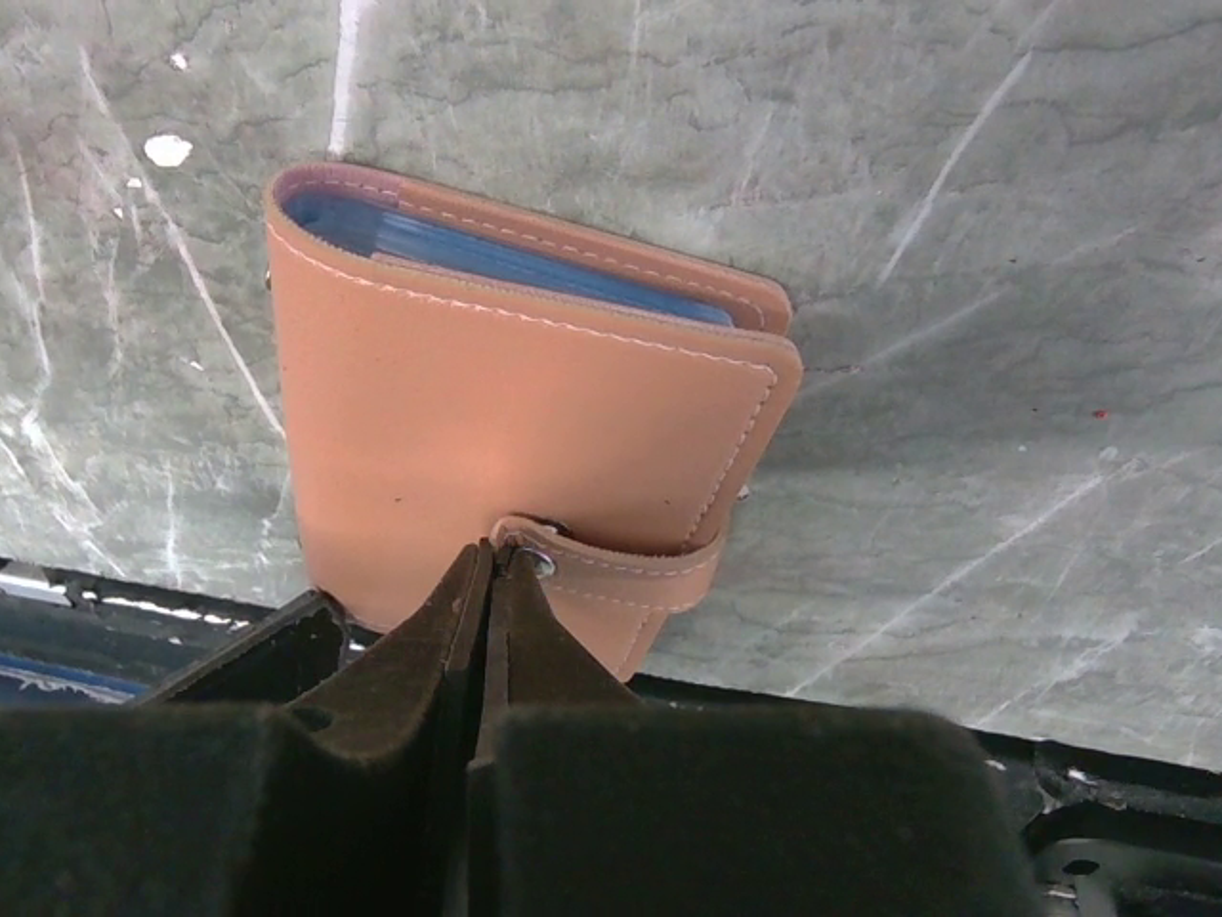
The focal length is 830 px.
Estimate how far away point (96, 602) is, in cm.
25.2
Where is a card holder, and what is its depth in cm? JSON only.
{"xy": [543, 371], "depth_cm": 11.8}
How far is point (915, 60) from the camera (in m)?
0.092
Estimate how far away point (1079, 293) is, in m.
0.107
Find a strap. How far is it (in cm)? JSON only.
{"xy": [638, 581], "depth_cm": 14.4}
